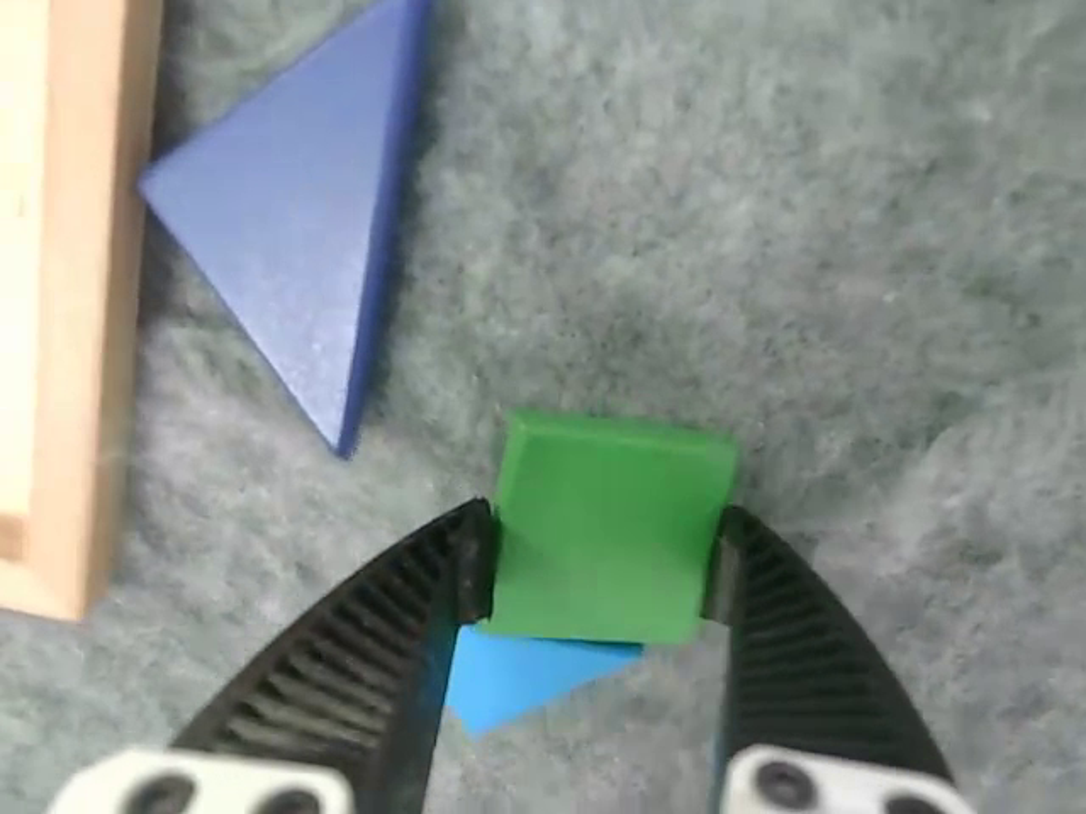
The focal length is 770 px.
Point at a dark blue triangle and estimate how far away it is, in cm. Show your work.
Location: (277, 199)
Edges: (142, 188), (393, 229)
Size in the image = sqrt((393 - 142)^2 + (229 - 188)^2) = 254 px
True size: about 3.4 cm
Depth = focal length * true size / size in the image = 770 * 3.4 / 254 = 10.3 cm
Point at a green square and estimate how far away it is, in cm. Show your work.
Location: (613, 504)
Edges: (499, 521), (712, 539)
Size in the image = sqrt((712 - 499)^2 + (539 - 521)^2) = 214 px
True size: about 3.3 cm
Depth = focal length * true size / size in the image = 770 * 3.3 / 214 = 11.9 cm
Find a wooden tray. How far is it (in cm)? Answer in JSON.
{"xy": [77, 58], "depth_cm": 9.3}
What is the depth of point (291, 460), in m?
0.125
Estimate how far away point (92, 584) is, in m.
0.130
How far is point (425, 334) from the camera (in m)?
0.117
